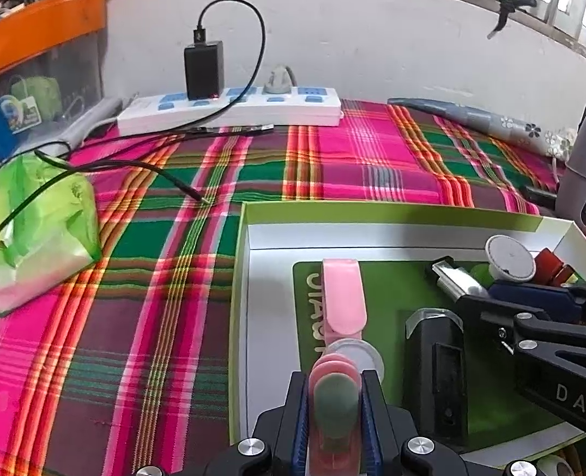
The distance from the camera to the spot at pixel [170, 339] is 15.8 cm.
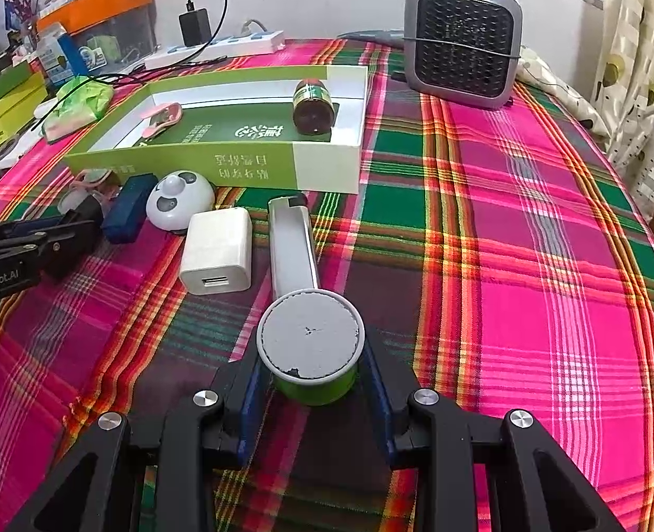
The distance from the camera to the spot at pixel [343, 433] is 11.2 cm.
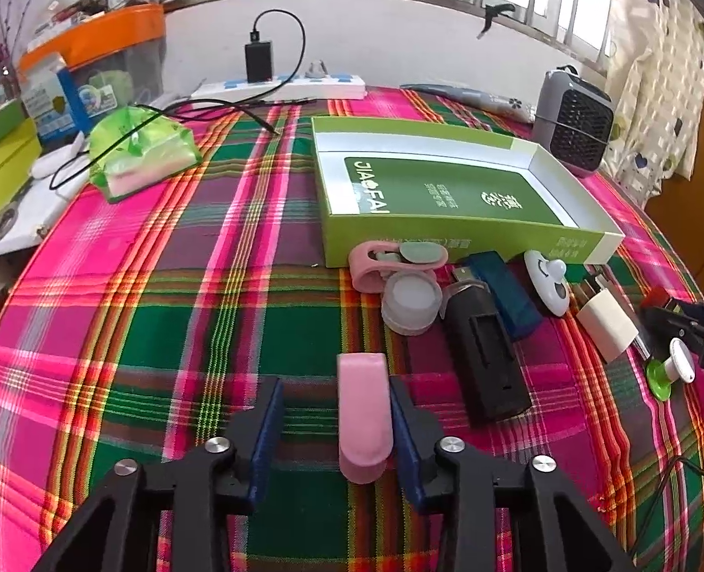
The distance from the camera to the spot at pixel [404, 302] is 14.0 cm.
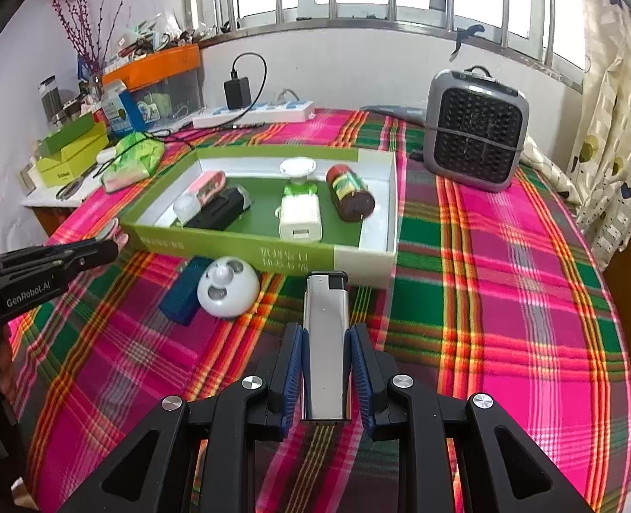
The distance from the camera to the spot at pixel [539, 345] is 13.3 cm.
